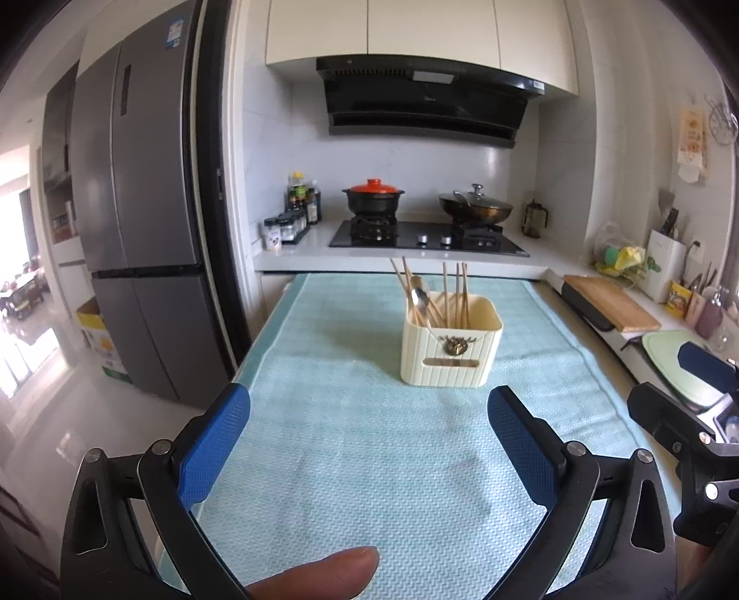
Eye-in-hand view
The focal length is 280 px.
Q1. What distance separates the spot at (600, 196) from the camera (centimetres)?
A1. 78.1 centimetres from the camera.

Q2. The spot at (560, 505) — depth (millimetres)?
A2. Depth: 45 millimetres.

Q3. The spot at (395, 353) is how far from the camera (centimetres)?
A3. It's 56.6 centimetres away.

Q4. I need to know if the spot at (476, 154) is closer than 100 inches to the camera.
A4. Yes.

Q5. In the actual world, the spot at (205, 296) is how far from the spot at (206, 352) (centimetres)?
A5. Looks like 26.7 centimetres.

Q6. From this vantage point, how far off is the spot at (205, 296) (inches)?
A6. I'd say 35.8 inches.

